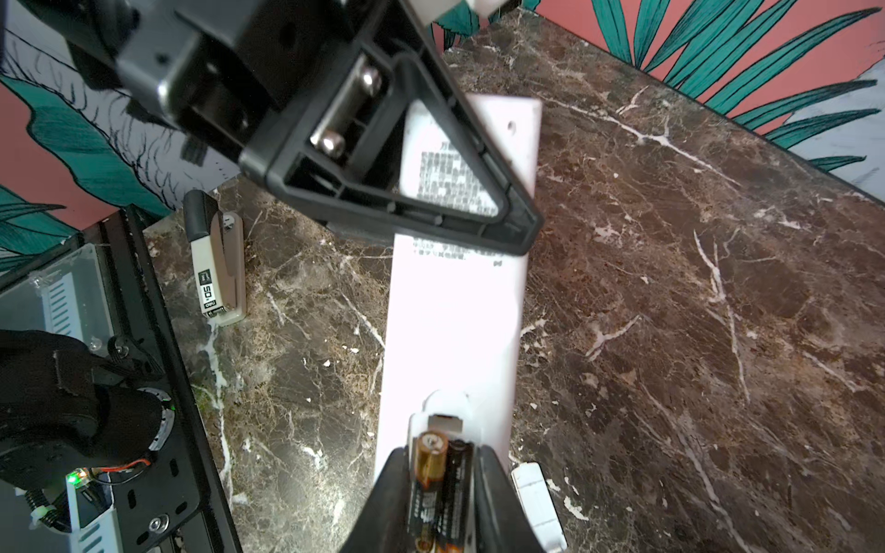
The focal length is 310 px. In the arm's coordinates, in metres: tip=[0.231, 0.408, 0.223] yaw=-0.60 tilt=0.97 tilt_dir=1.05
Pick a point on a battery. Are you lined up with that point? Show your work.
Battery: pixel (428, 465)
Spot straight below the gripper: (437, 463)
Gap right in the image: about -0.003 m
Gap up in the image: about -0.001 m
Image right, in the arm's axes = (cos(yaw), sin(yaw)) = (cos(-0.60), sin(-0.60)) = (0.825, -0.565)
Image up, in the arm's axes = (-sin(yaw), cos(yaw)) = (0.565, 0.825)
Move = gap right * image right + gap up * image up = -0.003 * (0.825, -0.565) + (-0.001) * (0.565, 0.825) = (-0.003, 0.001) m
Target = tip + move = (0.231, 0.408) + (-0.003, 0.001) = (0.228, 0.409) m
Distance to move = sqrt((-0.003)^2 + 0.001^2) = 0.003 m
Lined up (within 0.02 m)? 0.003 < 0.02, so yes
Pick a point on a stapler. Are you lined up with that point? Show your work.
Stapler: pixel (213, 229)
Spot straight below the gripper: (437, 463)
Gap right in the image: about -0.278 m
Gap up in the image: about 0.228 m
Image right, in the arm's axes = (cos(yaw), sin(yaw)) = (cos(-0.60), sin(-0.60)) = (0.825, -0.565)
Image up, in the arm's axes = (-sin(yaw), cos(yaw)) = (0.565, 0.825)
Move = gap right * image right + gap up * image up = -0.278 * (0.825, -0.565) + 0.228 * (0.565, 0.825) = (-0.101, 0.345) m
Target = tip + move = (0.231, 0.408) + (-0.101, 0.345) = (0.130, 0.753) m
Distance to move = sqrt((-0.101)^2 + 0.345^2) = 0.359 m
Lined up (within 0.02 m)? 0.359 >= 0.02, so no
